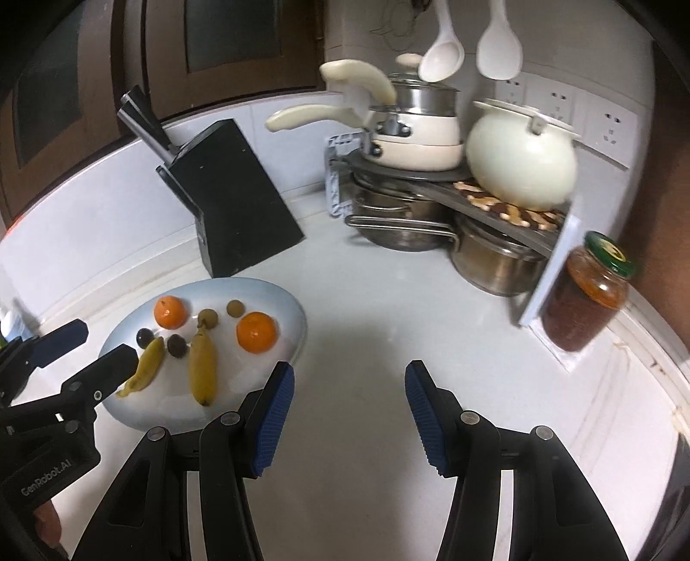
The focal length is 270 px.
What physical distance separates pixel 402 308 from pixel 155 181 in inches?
17.07

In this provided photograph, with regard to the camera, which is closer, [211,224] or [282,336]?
[282,336]

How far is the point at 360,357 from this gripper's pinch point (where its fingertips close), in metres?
0.16

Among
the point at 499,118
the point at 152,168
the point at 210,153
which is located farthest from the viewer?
the point at 152,168

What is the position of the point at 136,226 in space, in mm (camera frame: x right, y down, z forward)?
(-364, -121, 336)

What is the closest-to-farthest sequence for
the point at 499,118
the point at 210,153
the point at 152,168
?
the point at 499,118 → the point at 210,153 → the point at 152,168

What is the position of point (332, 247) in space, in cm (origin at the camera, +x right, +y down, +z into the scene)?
(-2.8, -8.2, 44.0)

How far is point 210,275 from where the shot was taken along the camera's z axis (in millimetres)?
386

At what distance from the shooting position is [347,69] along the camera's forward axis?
18.3cm

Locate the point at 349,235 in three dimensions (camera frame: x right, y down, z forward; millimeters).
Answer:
(1, -108, 467)

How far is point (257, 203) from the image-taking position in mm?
352

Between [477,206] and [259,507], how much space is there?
0.38 meters

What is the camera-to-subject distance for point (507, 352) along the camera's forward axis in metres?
0.28

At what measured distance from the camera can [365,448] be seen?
21.2 centimetres

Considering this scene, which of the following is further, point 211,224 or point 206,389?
point 211,224

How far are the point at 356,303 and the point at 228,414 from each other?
277 millimetres

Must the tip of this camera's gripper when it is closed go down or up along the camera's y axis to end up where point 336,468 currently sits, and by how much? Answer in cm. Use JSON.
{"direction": "down", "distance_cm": 11.4}

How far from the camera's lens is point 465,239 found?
34.2cm

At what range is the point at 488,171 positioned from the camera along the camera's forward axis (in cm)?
26.8

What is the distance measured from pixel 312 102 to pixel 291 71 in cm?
9.9

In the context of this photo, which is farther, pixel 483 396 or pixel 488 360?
pixel 488 360

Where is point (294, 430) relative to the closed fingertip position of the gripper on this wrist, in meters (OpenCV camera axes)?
(-0.053, 0.090, 0.096)

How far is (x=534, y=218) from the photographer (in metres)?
0.26

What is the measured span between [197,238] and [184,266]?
7.4 centimetres

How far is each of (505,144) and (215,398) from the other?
1.390 ft

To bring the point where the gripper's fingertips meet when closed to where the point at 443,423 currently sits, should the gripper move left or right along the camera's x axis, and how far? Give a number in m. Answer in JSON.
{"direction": "right", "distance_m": 0.029}

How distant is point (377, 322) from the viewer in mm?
322
